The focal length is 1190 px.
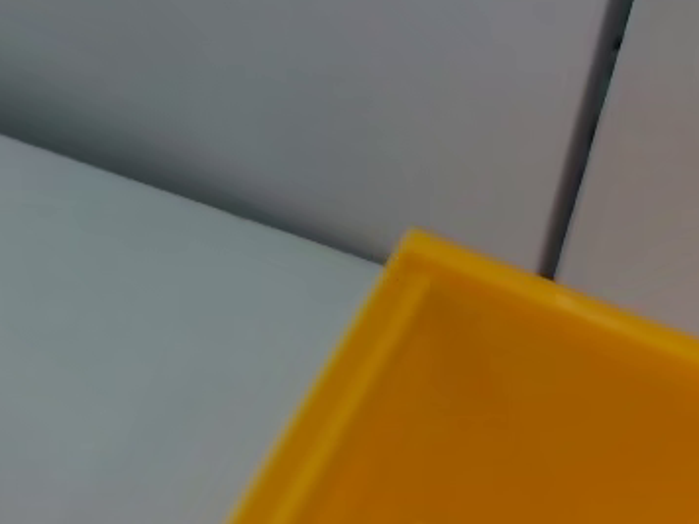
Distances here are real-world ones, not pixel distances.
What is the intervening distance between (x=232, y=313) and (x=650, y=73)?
6.48 inches

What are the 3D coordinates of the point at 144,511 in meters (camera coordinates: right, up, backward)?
(-0.065, -0.080, -0.375)

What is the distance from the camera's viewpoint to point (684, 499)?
0.321m

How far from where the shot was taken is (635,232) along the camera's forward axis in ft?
1.366

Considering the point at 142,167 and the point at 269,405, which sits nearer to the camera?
the point at 269,405

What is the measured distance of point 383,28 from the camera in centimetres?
39.8

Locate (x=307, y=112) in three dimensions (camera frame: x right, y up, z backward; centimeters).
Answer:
(-1.6, 5.5, -44.1)

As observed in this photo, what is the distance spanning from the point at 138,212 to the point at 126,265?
0.028 metres

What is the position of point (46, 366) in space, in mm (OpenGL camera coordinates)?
(-107, -37, -411)

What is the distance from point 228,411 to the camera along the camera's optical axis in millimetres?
403

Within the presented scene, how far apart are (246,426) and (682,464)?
0.147 m

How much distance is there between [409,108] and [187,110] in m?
0.097

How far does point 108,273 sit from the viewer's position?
0.441 metres

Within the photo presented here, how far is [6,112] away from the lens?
0.515m

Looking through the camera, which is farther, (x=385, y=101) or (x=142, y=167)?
(x=142, y=167)

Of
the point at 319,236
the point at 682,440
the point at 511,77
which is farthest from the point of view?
the point at 319,236

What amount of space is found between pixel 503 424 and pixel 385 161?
0.139 meters

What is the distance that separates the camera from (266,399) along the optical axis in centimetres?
40.7

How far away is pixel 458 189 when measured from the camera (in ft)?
1.440

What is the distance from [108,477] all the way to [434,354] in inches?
4.83

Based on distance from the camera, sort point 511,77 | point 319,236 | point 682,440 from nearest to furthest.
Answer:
1. point 682,440
2. point 511,77
3. point 319,236

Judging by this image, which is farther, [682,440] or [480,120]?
[480,120]

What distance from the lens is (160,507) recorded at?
0.376m
